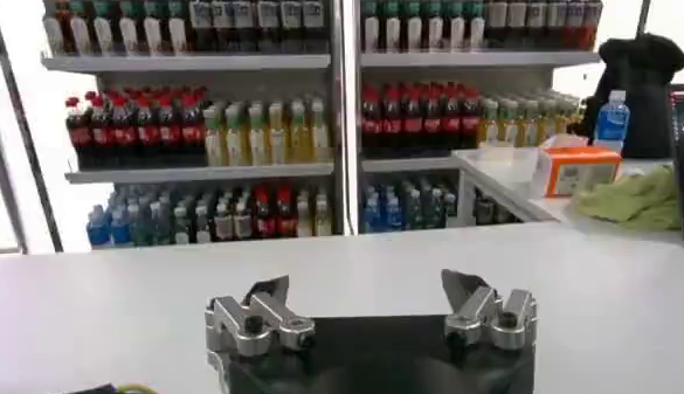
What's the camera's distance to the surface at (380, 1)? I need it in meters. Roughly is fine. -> 1.3 m
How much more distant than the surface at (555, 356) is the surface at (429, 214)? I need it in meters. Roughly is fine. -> 1.1 m
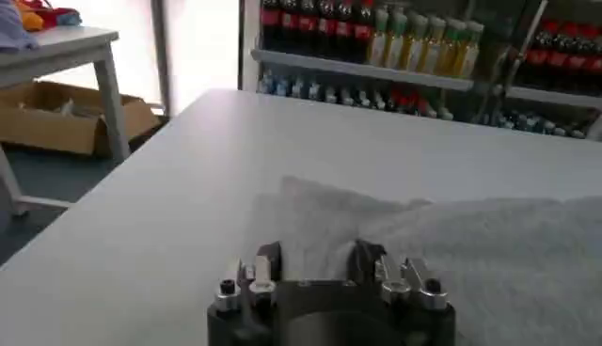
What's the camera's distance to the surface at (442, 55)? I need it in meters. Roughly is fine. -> 1.2 m
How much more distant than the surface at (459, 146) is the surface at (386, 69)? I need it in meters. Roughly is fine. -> 0.8 m
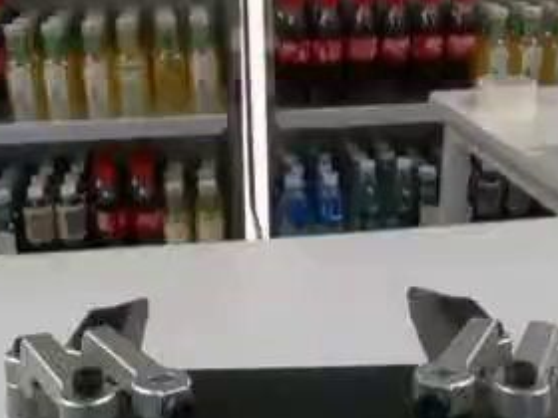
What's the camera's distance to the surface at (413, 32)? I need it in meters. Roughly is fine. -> 1.4 m
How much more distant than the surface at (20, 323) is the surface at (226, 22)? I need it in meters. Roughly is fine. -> 0.7 m
